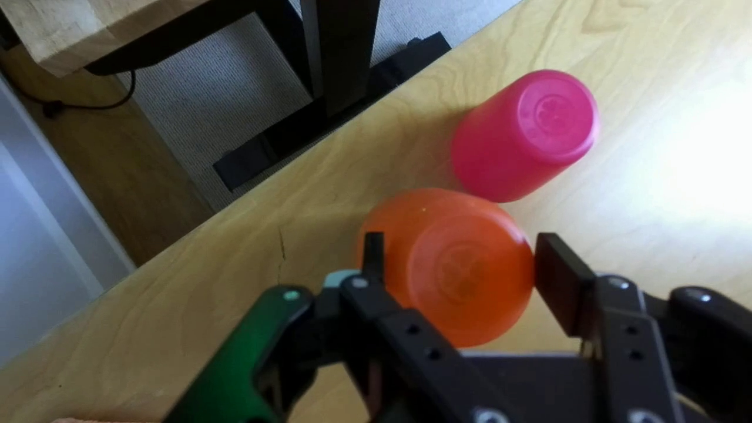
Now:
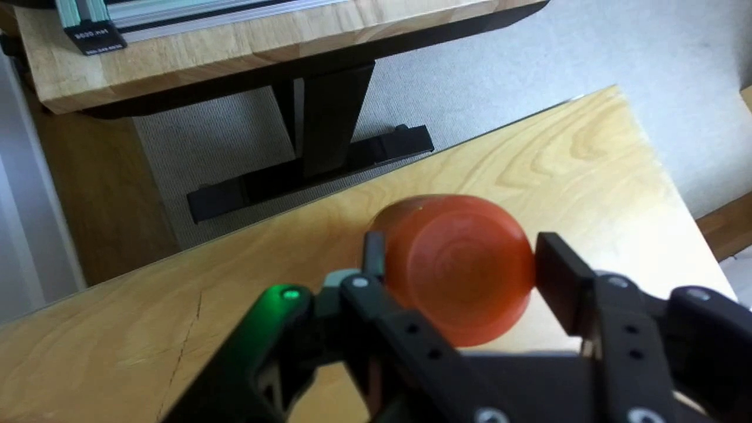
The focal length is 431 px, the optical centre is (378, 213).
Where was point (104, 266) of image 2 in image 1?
[153, 255]
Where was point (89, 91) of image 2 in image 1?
[86, 39]
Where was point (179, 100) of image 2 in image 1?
[186, 36]
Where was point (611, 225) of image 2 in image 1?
[728, 50]
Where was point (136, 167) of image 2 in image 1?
[154, 150]
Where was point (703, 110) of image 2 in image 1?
out of view
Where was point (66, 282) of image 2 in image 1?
[123, 277]
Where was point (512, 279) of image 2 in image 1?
moved
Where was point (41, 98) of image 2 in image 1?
[37, 62]
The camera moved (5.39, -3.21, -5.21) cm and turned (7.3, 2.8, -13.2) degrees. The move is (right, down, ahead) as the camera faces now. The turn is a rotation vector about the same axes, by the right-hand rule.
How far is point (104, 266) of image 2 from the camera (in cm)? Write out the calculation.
In image 1: (153, 255)
Lens distortion: small
Corrected for the turn = (153, 255) rotated by (-7.3, -2.8, 13.2) degrees = (112, 255)
Parallax in y = 255 - 266 = -11 px
Pixels from centre = 255 - 213 = 42 px
Depth = (focal length * move down - pixels from centre * move ahead) / parallax = (431 * (-3.21) - 42 * (-5.21)) / (-11) = (-1383.51 - (-218.82)) / (-11) = -1164.69 / (-11) = 105.9 cm
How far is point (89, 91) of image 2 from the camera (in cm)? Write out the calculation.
In image 1: (86, 39)
Lens distortion: small
Corrected for the turn = (86, 39) rotated by (-7.3, -2.8, 13.2) degrees = (112, 33)
Parallax in y = 33 - 91 = -58 px
Pixels from centre = 33 - 213 = -180 px
Depth = (focal length * move down - pixels from centre * move ahead) / parallax = (431 * (-3.21) - (-180) * (-5.21)) / (-58) = (-1383.51 - 937.8) / (-58) = -2321.31 / (-58) = 40.0 cm
